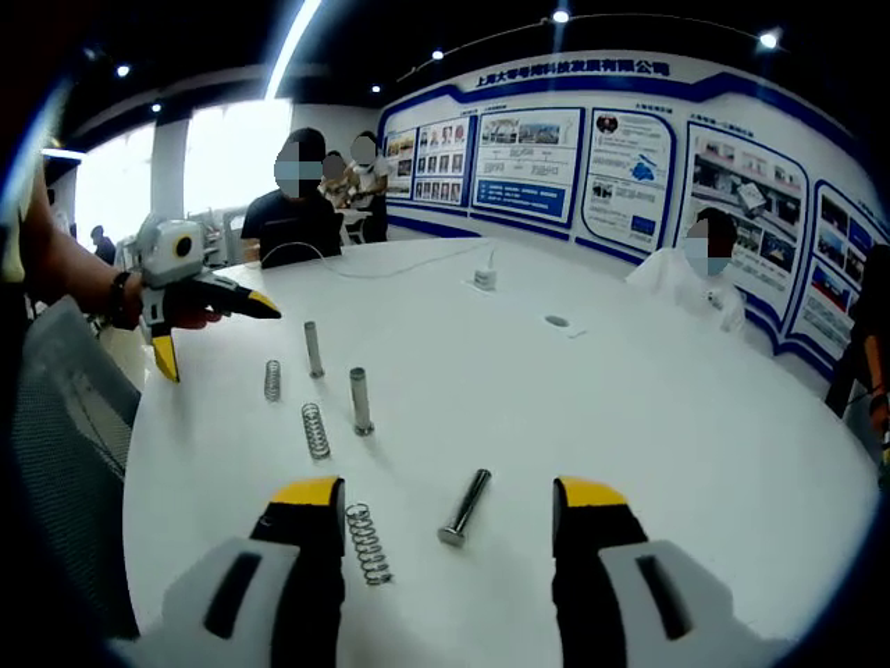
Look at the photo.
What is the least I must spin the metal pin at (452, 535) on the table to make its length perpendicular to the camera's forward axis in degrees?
roughly 61 deg
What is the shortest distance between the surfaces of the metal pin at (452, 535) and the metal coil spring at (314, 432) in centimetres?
roughly 10.1 centimetres
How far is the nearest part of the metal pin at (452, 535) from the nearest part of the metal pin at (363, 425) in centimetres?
roughly 8.8 centimetres
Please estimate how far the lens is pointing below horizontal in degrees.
roughly 27 deg
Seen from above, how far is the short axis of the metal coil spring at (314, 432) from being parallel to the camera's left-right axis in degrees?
roughly 32 deg
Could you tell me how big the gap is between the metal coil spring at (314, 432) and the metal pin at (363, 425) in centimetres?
roughly 2.3 centimetres
